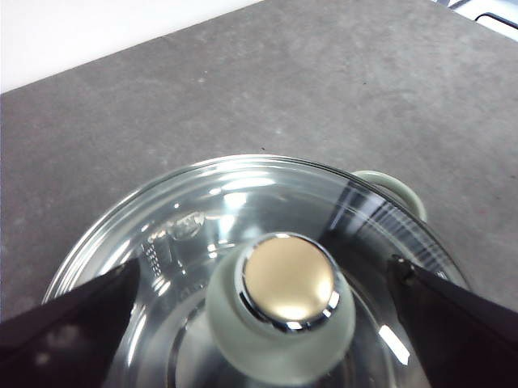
A robot reported the knob seen at (280, 307) as the more distant object compared with the lid seen at (203, 219). Was that report accurate?

no

With focus locked on the lid seen at (203, 219), does the knob seen at (280, 307) sit in front of the focus or behind the focus?

in front of the focus

